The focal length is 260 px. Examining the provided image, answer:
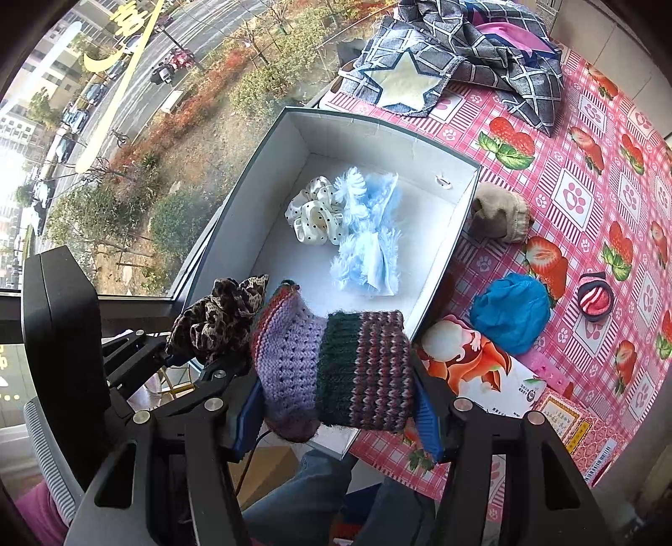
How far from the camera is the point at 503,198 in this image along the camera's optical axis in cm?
21.7

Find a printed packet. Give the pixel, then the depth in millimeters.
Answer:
[475, 370], 201 millimeters

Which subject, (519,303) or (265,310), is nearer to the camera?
(265,310)

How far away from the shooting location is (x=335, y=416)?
0.09m

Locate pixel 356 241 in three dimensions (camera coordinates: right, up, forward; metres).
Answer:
(0.017, 0.044, 0.247)

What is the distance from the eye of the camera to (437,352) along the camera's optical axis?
0.687ft

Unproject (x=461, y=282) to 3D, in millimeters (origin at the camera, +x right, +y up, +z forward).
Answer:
(138, 6, 268)

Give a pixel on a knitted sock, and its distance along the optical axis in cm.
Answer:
[336, 370], 8.9 cm

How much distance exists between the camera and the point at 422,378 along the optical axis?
3.44 inches

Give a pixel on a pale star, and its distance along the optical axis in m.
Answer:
(405,82), 0.272 m

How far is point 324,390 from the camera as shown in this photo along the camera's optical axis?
0.09m

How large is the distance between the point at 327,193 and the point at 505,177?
0.23 metres

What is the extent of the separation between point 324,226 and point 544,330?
28.9 centimetres

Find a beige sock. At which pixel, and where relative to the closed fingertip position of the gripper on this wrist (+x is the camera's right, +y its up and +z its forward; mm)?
[500,214], offset (162, 110, 89)

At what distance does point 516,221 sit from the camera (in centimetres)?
21.6

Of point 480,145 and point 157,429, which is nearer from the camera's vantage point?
point 157,429

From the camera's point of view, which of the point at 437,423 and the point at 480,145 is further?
the point at 480,145

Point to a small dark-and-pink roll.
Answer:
[594,296]

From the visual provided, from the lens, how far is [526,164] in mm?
249

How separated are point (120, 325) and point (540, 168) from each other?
3.109 ft

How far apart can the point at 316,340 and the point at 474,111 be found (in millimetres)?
375

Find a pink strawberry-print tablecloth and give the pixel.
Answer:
(588, 168)

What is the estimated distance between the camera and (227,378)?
0.14 m
